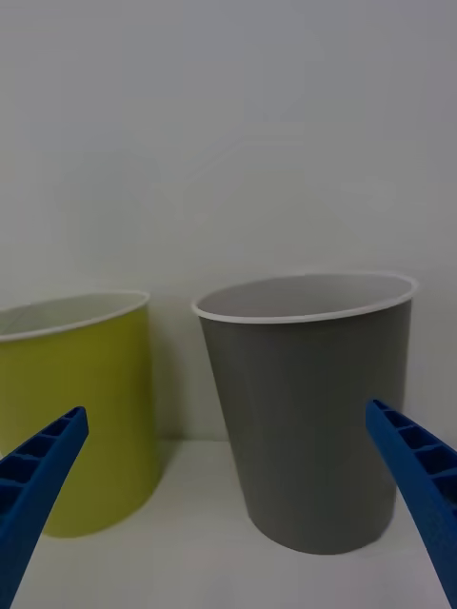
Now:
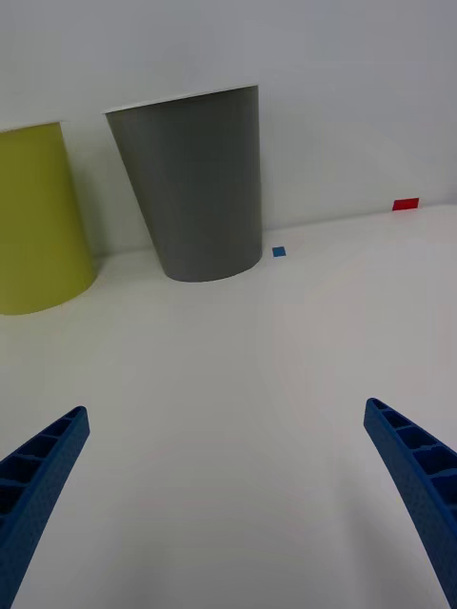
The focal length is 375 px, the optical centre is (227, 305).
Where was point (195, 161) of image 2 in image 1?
[311, 399]
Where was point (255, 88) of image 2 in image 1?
[413, 301]
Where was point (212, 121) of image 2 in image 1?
[345, 352]
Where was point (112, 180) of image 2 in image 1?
[202, 357]
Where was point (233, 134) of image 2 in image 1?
[374, 367]
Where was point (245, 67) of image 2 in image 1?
[388, 251]
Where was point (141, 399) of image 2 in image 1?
out of view
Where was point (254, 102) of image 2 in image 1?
[408, 317]
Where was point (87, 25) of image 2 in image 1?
[202, 199]
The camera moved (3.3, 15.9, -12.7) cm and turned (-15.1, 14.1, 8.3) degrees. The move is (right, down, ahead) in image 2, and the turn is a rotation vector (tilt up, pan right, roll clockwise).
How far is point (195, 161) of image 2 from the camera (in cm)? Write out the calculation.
In image 1: (311, 399)
Lens distortion: small
Without the rotation = (311, 399) rotated by (15.1, -14.1, -8.3) degrees = (221, 291)
Disparity in y = 291 − 161 = 130 px
Pixels from centre = 291 − 305 = -14 px
Depth = (focal length × move down − pixels from centre × move ahead) ÷ disparity = (375 × 15.9 − (-14) × (-12.7)) ÷ 130 = (5962.5 − 177.8) ÷ 130 = 5784.7 ÷ 130 = 44.5 cm
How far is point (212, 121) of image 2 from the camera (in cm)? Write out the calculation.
In image 1: (345, 352)
Lens distortion: small
Without the rotation = (345, 352) rotated by (15.1, -14.1, -8.3) degrees = (248, 242)
Disparity in y = 242 − 121 = 121 px
Pixels from centre = 242 − 305 = -63 px
Depth = (focal length × move down − pixels from centre × move ahead) ÷ disparity = (375 × 15.9 − (-63) × (-12.7)) ÷ 121 = (5962.5 − 800.1) ÷ 121 = 5162.4 ÷ 121 = 42.7 cm
